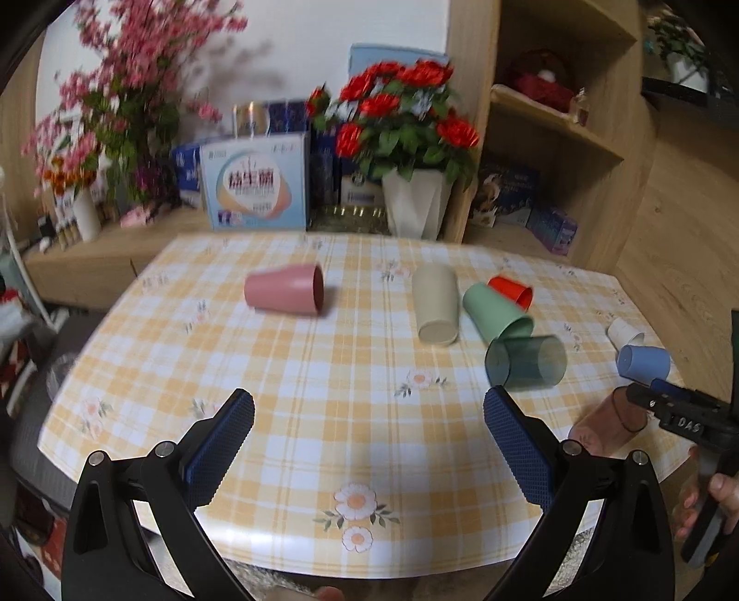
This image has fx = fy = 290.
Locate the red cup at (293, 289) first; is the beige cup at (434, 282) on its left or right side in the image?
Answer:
Right
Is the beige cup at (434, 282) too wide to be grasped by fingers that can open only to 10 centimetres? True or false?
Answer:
False
